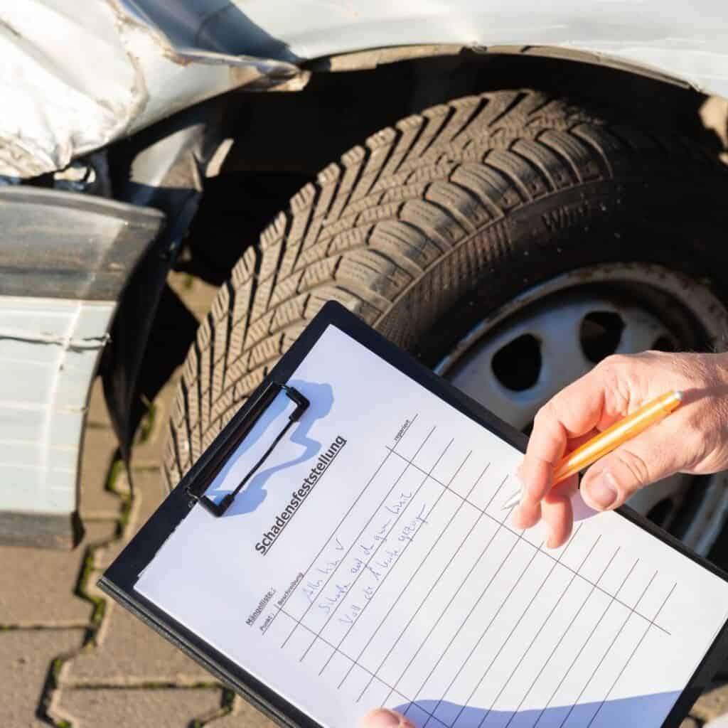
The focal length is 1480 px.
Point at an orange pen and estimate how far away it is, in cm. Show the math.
Location: (611, 439)
Opposite edges: (503, 509), (680, 394)
Apparent span = √((680 - 503)² + (509 - 394)²) = 211 px
True span ≈ 13.0 cm
Depth = focal length × true span / apparent span = 1480 × 13.0 / 211 = 91.2 cm
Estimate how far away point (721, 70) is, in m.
1.079
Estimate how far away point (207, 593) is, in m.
0.870
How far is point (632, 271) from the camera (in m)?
1.206
